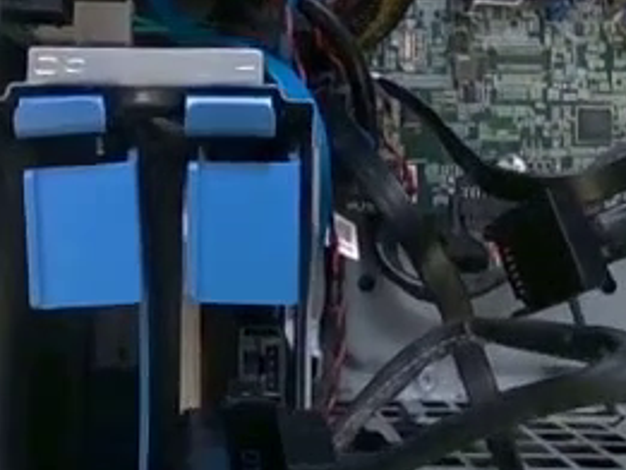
Check if the green motherboard at (x=608, y=49) is closer to camera than the surface at (x=123, y=140). Return a boolean.
Answer: False
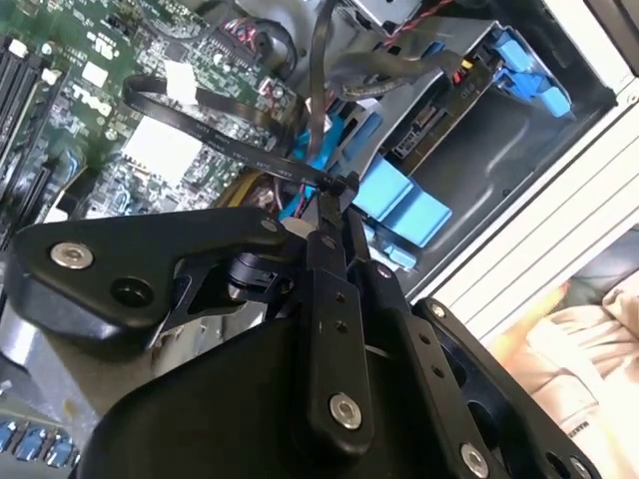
Check if the surface at (x=112, y=176) is closer to camera than the surface at (x=373, y=149). Return a boolean.
Answer: False
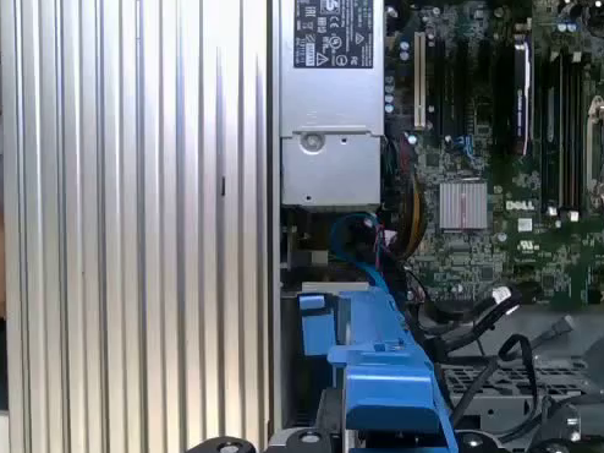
Check if the surface at (x=489, y=63) is closer to camera than the blue carrier at (x=394, y=389). Return a boolean.
Answer: False
